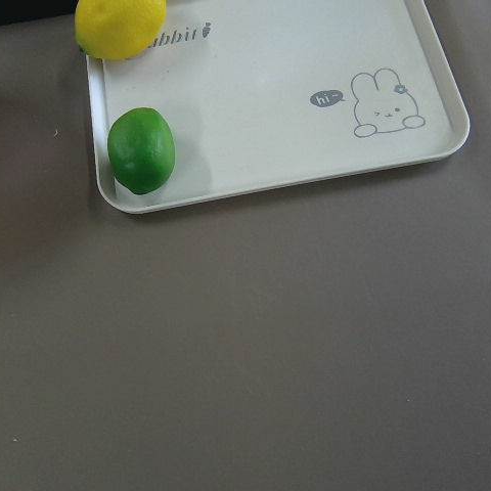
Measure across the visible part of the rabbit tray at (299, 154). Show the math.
Actual size ≈ 31.0 cm
Opposite edges: (91, 117), (444, 53)
Size in pixels = √((444 - 91)² + (117 - 53)²) = 359 px
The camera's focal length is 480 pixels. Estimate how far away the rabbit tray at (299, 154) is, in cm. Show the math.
Distance = focal length × actual size / size in pixels = 480 × 31.0 / 359 = 41.4 cm
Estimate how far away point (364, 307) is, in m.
0.36
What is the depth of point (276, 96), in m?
0.42
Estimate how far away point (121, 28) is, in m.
0.40
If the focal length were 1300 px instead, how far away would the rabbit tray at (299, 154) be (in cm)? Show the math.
Distance = focal length × actual size / size in pixels = 1300 × 31.0 / 359 = 112.3 cm
